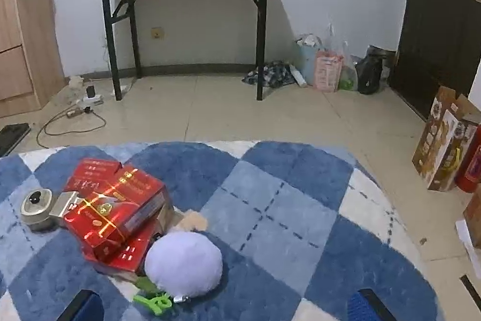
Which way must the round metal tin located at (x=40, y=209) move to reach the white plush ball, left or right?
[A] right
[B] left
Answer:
A
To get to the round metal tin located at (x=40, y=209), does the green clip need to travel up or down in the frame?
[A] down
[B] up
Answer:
B
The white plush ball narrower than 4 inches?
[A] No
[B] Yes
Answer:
B
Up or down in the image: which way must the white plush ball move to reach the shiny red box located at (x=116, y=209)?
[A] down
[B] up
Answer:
B
